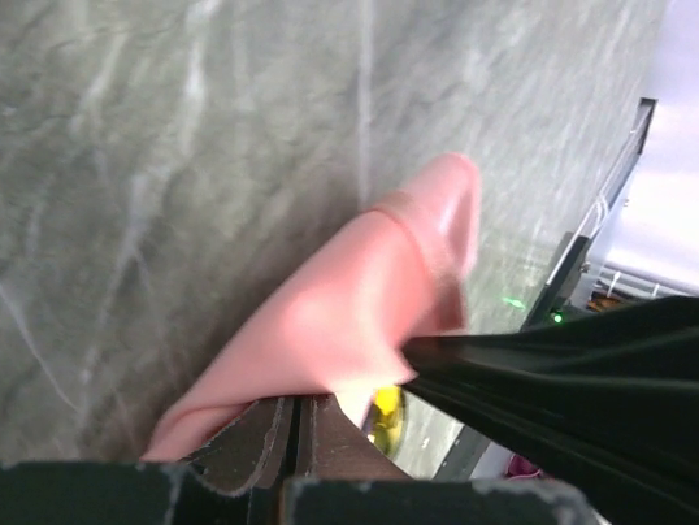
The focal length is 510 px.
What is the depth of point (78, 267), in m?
0.095
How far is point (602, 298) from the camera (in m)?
0.752
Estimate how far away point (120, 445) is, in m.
0.120
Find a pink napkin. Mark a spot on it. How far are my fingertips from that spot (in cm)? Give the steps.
Where the fingertips would meet: pixel (304, 375), depth: about 14.9 cm
Pink napkin: pixel (382, 282), depth: about 12.4 cm
Forward = object depth - fingertip depth = 12.4 - 14.9 = -2.5 cm
Right of the fingertips: about 2.0 cm
Down from the fingertips: about -2.6 cm
Distance = sqrt(forward^2 + right^2 + down^2) = sqrt((-2.5)^2 + 2.0^2 + (-2.6)^2) = 4.1 cm
